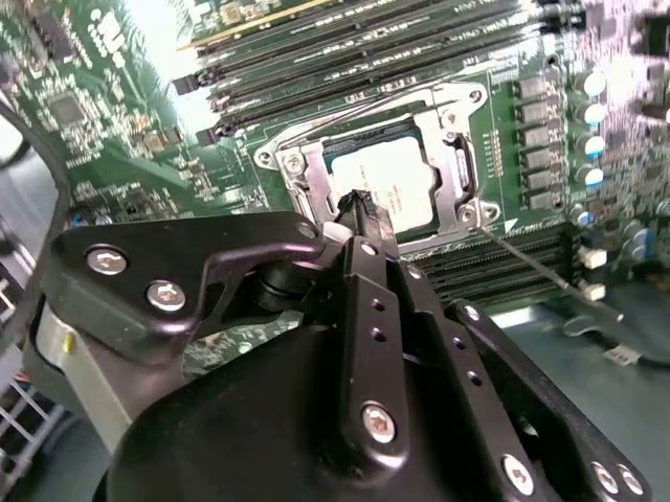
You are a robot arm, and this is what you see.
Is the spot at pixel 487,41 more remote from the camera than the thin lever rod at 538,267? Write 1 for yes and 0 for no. 0
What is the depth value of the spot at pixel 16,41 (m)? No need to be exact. 0.17 m
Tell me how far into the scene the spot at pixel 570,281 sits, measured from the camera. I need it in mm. 213 mm
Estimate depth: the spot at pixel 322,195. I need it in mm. 190 mm
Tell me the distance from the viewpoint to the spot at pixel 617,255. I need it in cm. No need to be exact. 21 cm
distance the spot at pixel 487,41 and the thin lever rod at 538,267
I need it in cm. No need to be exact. 11 cm
